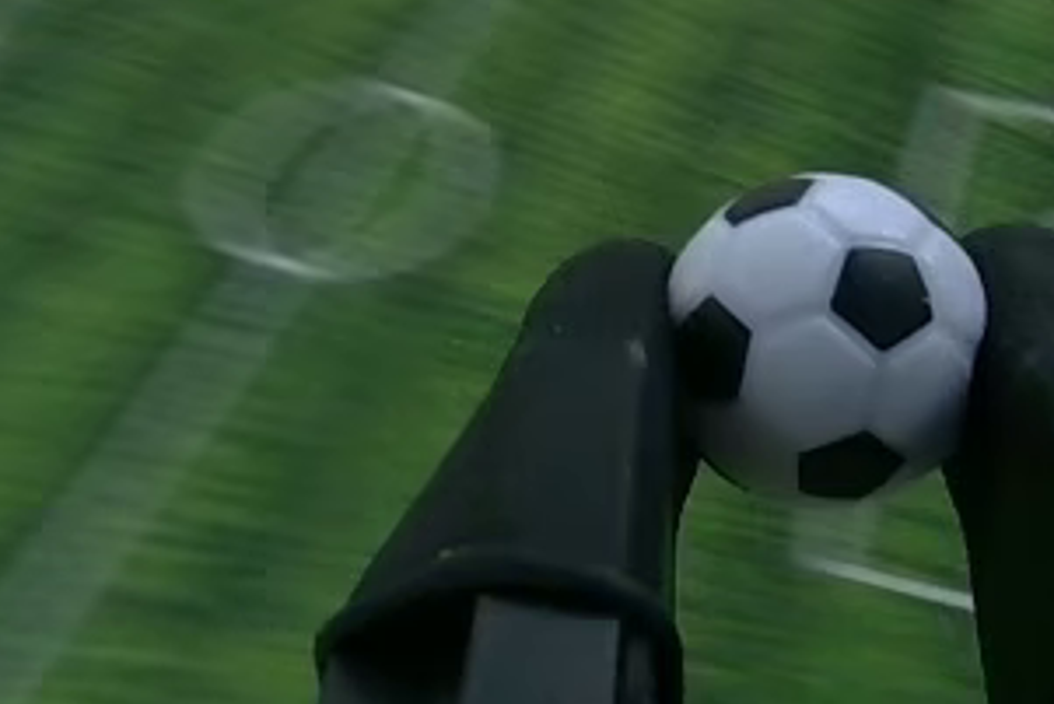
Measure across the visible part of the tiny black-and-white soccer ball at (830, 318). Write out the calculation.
Real span ≈ 2.1 cm
Opposite edges: (805, 179), (863, 496)
Apparent span = sqrt((863 - 805)^2 + (496 - 179)^2) = 322 px
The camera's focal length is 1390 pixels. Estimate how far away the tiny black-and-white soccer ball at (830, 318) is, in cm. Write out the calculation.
Depth = focal length * real span / apparent span = 1390 * 2.1 / 322 = 9.1 cm
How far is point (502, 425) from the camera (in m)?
0.073
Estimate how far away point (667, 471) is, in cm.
7.3
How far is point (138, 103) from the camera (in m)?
0.202
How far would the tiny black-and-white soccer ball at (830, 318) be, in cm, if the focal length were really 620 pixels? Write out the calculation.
Depth = focal length * real span / apparent span = 620 * 2.1 / 322 = 4.0 cm
